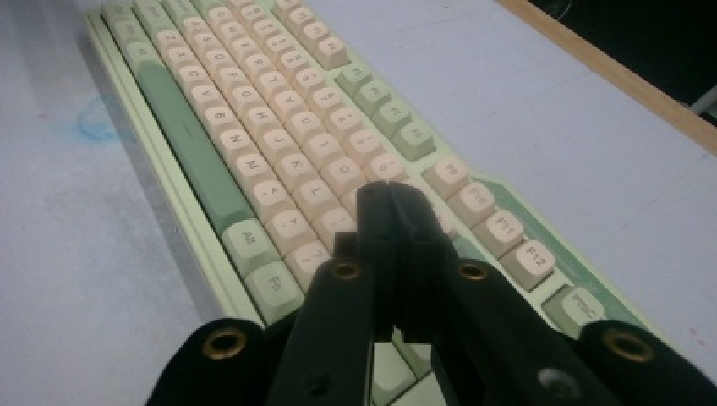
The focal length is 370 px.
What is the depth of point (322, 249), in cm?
15.6
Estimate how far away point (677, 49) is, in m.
1.31
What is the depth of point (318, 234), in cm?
16.5
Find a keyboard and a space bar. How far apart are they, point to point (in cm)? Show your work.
Keyboard: at (273, 122), depth: about 19.4 cm
Space bar: at (217, 192), depth: about 16.6 cm
Difference across the image: about 4.2 cm
Depth difference = 19.4 - 16.6 = 2.8 cm
Distance = sqrt(difference across the image^2 + depth difference^2) = sqrt(4.2^2 + 2.8^2) = 5.0 cm
